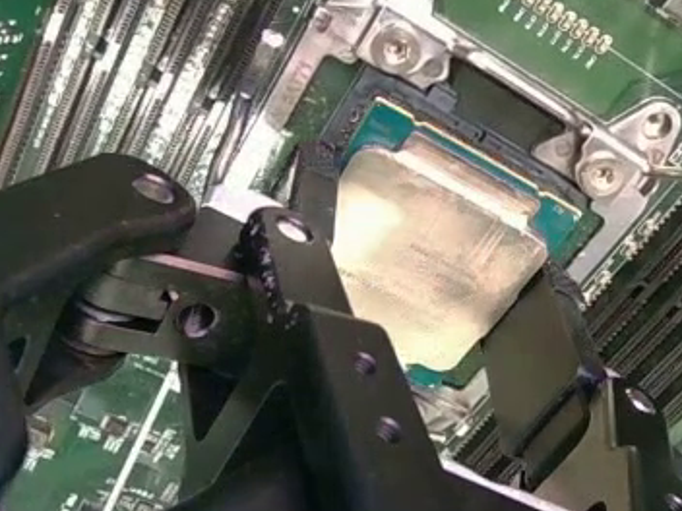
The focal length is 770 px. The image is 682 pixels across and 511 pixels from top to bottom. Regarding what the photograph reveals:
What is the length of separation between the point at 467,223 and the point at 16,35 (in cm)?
8.2

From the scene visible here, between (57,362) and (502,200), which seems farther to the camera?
(502,200)

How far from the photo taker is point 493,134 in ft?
0.48

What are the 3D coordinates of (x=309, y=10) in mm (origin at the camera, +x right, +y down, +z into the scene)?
(-5, -43, 136)

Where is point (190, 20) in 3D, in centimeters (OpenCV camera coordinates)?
(-2.6, -4.1, 13.7)

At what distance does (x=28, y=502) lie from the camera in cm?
20.2

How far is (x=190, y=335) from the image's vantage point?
10.5 centimetres

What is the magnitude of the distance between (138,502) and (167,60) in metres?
0.12

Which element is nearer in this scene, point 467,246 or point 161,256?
point 161,256

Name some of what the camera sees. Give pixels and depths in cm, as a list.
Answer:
- cpu (438, 242): 14.2 cm

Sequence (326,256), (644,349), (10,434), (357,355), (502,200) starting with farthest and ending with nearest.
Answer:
1. (644,349)
2. (502,200)
3. (326,256)
4. (357,355)
5. (10,434)

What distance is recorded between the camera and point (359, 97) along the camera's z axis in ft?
0.46

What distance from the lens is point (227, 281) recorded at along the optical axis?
10.4 centimetres

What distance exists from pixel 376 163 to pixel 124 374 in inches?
3.31

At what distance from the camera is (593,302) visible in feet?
0.54

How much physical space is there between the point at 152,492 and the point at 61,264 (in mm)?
130

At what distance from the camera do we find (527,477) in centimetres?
12.0

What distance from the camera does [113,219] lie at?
0.10 m
